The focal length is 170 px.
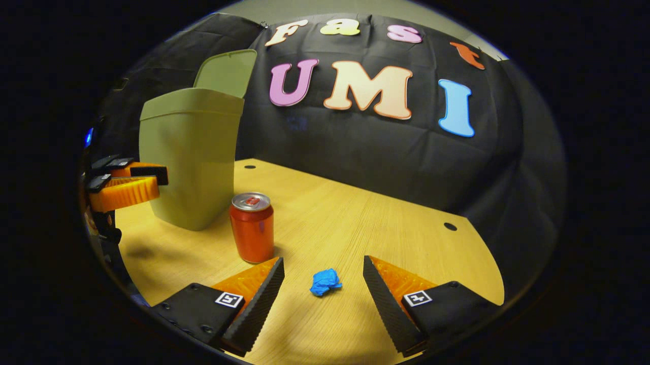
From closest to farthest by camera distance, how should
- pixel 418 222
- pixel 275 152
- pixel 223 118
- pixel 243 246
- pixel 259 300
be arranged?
pixel 259 300, pixel 243 246, pixel 223 118, pixel 418 222, pixel 275 152

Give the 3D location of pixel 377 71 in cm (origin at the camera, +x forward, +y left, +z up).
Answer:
(52.9, -23.3, 59.5)

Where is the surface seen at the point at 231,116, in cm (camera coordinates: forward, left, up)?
(27.6, 20.2, 17.2)

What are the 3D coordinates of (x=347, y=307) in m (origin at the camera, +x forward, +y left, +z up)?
(0.152, -0.028, -0.177)

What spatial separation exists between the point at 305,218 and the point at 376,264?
27.1 cm

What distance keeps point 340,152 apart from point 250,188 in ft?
1.368

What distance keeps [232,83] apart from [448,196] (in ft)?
2.916

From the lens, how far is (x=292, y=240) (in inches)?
11.23

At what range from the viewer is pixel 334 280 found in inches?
6.85

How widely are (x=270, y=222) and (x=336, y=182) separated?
540 mm

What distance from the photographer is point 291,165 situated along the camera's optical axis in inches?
33.00

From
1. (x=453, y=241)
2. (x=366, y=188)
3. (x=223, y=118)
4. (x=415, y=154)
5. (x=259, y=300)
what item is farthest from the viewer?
(x=366, y=188)

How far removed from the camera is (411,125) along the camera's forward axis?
0.546 m

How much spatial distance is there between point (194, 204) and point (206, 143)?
0.419 feet

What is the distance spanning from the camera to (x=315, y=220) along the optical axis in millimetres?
373

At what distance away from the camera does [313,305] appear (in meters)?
0.151

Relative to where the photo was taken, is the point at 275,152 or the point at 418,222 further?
the point at 275,152

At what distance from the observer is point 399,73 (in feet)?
1.620

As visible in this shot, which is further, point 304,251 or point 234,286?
point 304,251

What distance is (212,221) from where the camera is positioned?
27.8cm

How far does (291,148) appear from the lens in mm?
811

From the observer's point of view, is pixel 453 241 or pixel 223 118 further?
pixel 453 241

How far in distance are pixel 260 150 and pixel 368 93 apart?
704mm
